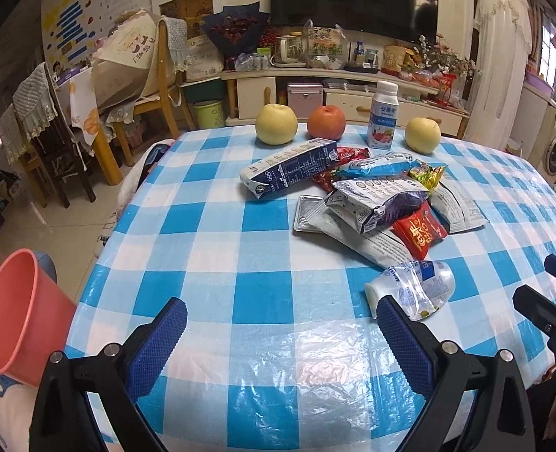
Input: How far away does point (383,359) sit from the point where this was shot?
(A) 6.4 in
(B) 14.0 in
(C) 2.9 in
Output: A
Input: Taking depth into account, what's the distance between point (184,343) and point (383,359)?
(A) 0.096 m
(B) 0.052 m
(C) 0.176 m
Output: C
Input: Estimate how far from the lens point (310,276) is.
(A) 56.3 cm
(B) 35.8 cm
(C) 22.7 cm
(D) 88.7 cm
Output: C
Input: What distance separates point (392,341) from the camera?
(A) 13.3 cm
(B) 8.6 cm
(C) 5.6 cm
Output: B
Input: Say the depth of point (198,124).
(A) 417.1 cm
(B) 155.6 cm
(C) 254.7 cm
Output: B
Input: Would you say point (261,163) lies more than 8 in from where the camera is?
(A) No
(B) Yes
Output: B
